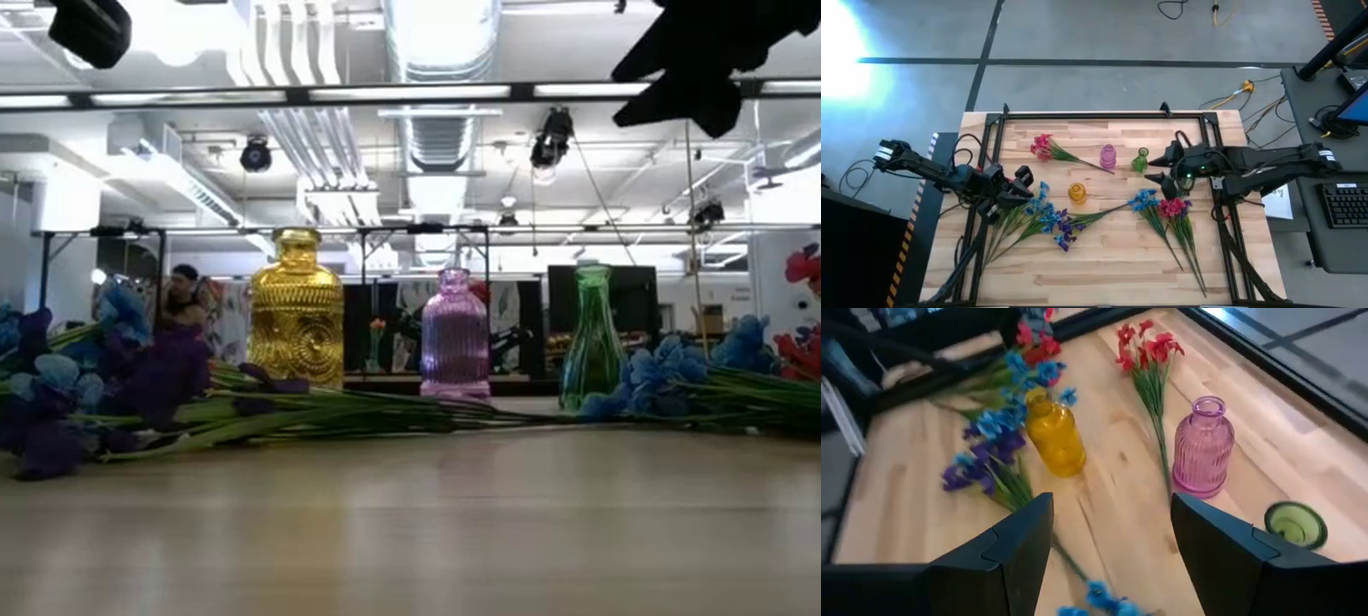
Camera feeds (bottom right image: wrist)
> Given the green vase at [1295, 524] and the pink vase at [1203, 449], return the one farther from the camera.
pink vase
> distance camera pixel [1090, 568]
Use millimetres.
321
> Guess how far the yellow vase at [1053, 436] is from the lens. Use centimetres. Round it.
35
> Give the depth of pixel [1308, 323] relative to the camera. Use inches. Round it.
72
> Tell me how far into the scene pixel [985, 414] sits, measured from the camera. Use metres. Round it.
0.42
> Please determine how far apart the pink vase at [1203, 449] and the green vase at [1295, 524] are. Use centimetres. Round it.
12
